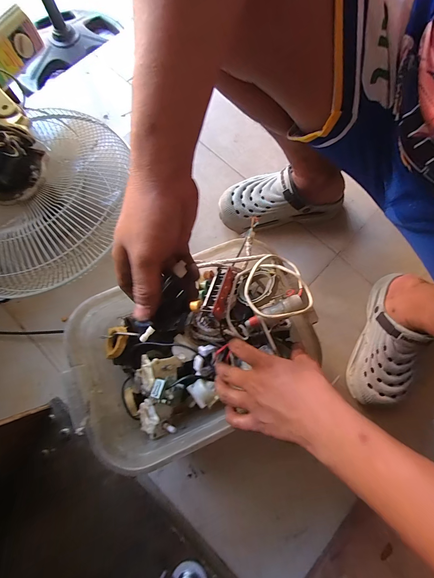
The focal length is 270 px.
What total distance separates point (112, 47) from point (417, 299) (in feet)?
3.25

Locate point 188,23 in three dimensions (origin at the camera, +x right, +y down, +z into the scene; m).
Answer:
(-0.020, -0.188, 0.188)

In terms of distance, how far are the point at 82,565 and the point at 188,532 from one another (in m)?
0.18

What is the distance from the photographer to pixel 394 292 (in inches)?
20.30

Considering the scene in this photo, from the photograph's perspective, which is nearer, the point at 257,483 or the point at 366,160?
the point at 366,160

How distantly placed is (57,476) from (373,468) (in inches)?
19.52

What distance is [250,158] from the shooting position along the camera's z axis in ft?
2.21

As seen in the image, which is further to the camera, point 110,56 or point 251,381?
point 110,56

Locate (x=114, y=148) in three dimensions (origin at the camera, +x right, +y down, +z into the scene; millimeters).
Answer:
(-244, -335, 636)

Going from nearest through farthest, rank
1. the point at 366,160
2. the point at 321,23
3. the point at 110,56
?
1. the point at 321,23
2. the point at 366,160
3. the point at 110,56

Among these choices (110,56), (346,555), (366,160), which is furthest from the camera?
(110,56)

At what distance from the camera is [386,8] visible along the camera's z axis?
0.25m

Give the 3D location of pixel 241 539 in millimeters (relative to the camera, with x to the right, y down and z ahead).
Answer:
(44, 457, 486)

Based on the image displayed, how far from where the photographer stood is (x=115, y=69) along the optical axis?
2.427 feet

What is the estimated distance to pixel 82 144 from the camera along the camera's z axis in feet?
2.25

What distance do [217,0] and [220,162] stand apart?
47.1 cm

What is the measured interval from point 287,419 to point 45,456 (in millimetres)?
437

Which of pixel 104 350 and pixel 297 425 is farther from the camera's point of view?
pixel 104 350

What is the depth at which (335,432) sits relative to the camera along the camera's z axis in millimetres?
242

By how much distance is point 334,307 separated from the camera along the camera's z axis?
58.5 centimetres

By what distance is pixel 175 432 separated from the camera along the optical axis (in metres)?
0.40

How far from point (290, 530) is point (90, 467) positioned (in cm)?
38.0

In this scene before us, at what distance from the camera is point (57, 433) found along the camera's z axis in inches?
18.01
